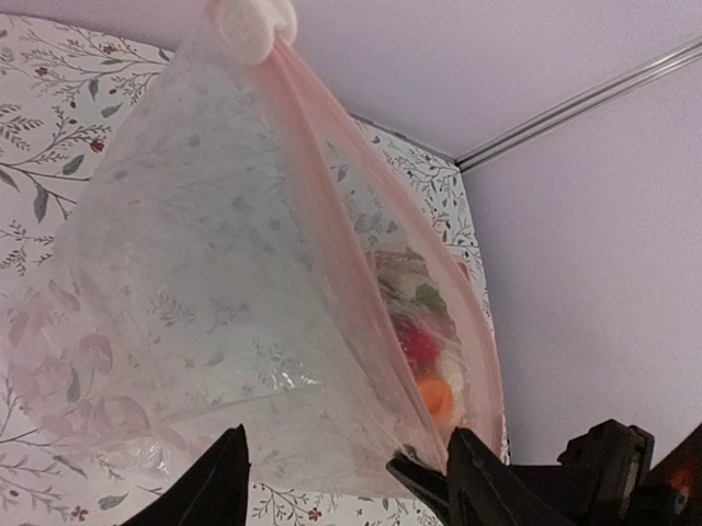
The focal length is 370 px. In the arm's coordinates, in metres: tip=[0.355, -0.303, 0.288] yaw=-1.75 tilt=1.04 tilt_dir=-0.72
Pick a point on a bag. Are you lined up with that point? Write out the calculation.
Bag: pixel (247, 273)
Going straight down, the gripper lands at: (146, 404)
Gap right in the picture ≈ 0.073 m
Gap up in the picture ≈ 0.132 m
Picture right, in the arm's axes = (cos(yaw), sin(yaw)) = (cos(-1.75), sin(-1.75)) = (-0.178, -0.984)
Picture up, in the arm's axes = (-sin(yaw), cos(yaw)) = (0.984, -0.178)
Move = gap right × picture right + gap up × picture up = 0.073 × (-0.178, -0.984) + 0.132 × (0.984, -0.178) = (0.117, -0.095) m
New position = tip + move = (0.355, -0.303) + (0.117, -0.095) = (0.472, -0.398) m
Distance to move = √(0.117² + (-0.095)²) = 0.151 m
Lined up (within 0.02 m)? 0.151 ≥ 0.02, so no
